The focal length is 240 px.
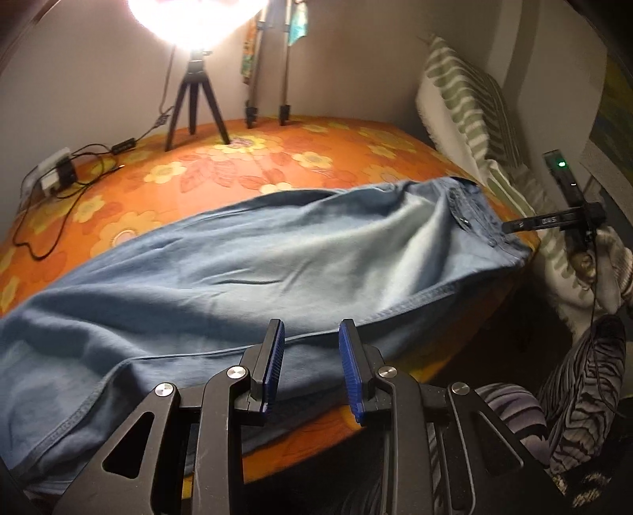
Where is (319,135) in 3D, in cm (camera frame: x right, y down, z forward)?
(1.4, -27.8, 47.1)

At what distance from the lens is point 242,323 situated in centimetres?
16.5

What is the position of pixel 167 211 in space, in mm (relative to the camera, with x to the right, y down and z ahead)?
(-174, -64, 248)

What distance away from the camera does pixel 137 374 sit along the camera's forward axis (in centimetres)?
10.9

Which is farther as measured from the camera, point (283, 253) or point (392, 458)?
point (283, 253)

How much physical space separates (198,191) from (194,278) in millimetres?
148

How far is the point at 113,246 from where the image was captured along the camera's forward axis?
203 mm

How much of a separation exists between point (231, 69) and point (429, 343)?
608 millimetres

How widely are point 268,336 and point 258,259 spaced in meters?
0.120

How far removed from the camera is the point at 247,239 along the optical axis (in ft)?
0.743

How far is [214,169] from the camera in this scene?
319 millimetres

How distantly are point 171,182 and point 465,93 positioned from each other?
76.1 cm

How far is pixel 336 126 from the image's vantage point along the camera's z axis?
1.767ft

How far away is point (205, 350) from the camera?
0.489 feet

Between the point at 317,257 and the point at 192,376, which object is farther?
the point at 317,257

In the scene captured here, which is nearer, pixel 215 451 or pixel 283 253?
pixel 215 451

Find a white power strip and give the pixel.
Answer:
(49,174)

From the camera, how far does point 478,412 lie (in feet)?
0.170

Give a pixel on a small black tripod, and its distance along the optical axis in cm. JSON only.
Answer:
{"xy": [195, 76], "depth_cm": 28.0}
